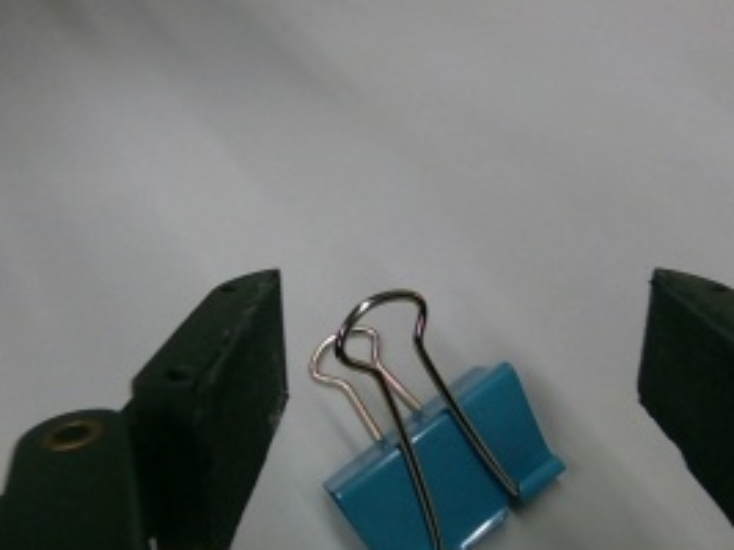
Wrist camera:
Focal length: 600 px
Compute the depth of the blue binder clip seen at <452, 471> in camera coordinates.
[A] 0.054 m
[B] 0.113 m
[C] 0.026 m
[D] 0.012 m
B

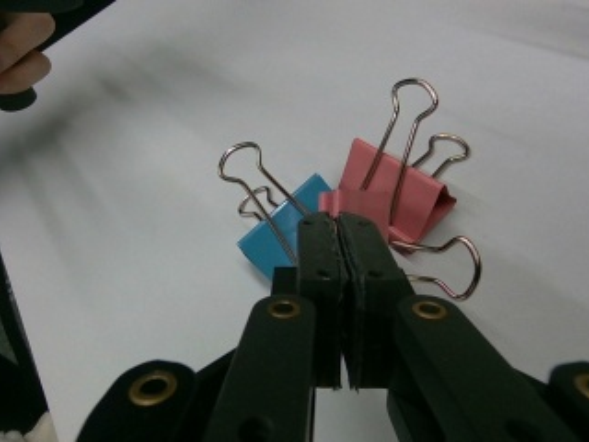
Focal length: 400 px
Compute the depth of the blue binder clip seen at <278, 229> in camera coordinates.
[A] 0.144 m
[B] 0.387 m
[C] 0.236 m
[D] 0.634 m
A

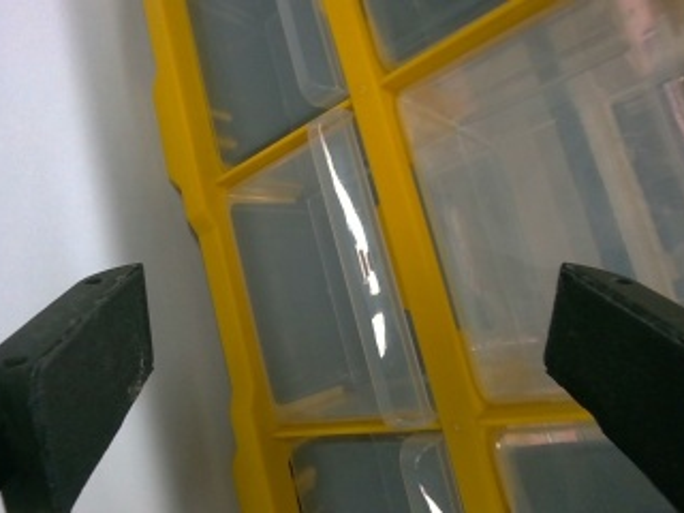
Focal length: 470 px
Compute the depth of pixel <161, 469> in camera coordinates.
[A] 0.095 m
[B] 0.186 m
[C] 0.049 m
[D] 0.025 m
B

